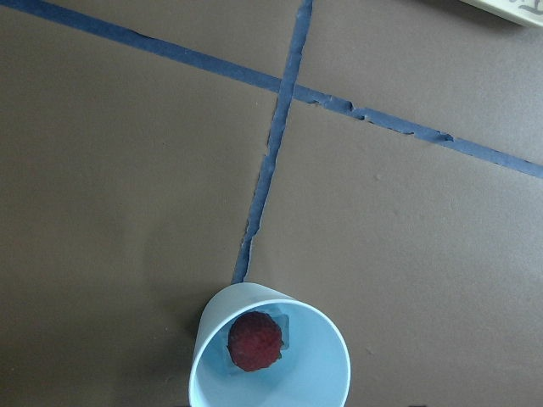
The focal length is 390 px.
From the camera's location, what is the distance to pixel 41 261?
234mm

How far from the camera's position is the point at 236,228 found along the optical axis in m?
0.260

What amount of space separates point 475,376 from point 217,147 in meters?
0.264

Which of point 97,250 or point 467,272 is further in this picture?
point 467,272

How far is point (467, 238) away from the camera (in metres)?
0.301

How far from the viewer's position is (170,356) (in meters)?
0.253

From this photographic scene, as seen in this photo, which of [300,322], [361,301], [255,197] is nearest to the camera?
[300,322]

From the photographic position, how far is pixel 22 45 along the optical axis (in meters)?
0.228

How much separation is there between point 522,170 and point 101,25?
0.319m

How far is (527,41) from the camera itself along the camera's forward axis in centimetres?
30.8

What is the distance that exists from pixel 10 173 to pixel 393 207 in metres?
0.247

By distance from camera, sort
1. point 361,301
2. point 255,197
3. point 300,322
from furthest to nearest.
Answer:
point 361,301
point 255,197
point 300,322

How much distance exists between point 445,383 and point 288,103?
0.241 meters

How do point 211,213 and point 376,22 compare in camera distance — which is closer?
point 211,213

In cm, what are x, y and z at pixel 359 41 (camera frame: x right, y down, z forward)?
(6.1, -11.5, 27.5)

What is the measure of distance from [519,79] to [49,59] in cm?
33.4

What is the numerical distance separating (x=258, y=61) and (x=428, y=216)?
0.544ft

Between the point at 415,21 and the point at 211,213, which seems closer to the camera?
the point at 211,213

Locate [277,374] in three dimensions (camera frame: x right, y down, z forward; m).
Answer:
(0.004, 0.102, 0.239)

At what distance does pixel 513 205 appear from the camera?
310mm

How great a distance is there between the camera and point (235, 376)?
0.241 m

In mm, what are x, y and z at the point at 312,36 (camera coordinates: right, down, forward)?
(28, -115, 268)

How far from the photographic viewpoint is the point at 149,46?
0.244m
